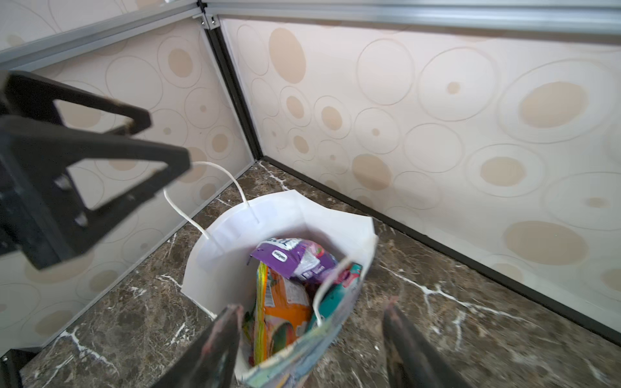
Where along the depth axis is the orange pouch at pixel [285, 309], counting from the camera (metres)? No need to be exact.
The depth is 0.29 metres.
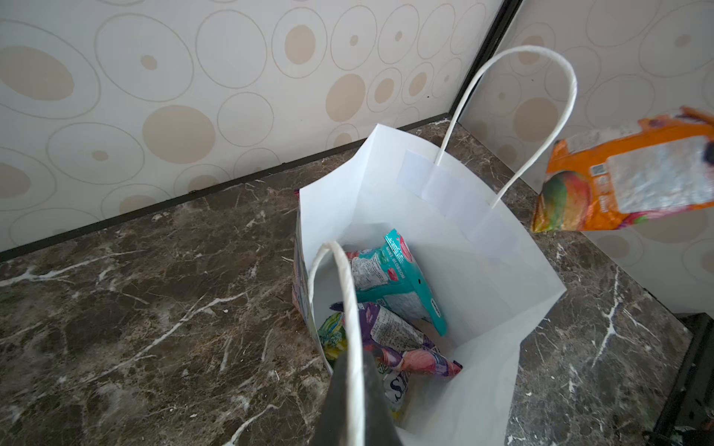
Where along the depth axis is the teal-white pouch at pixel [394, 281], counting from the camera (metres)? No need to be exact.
The depth is 0.31 metres.
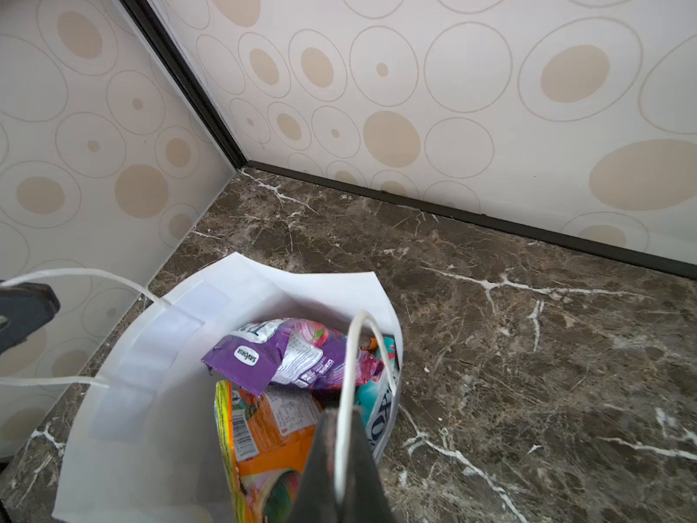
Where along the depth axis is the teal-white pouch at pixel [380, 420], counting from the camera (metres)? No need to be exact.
The depth is 0.23 metres.
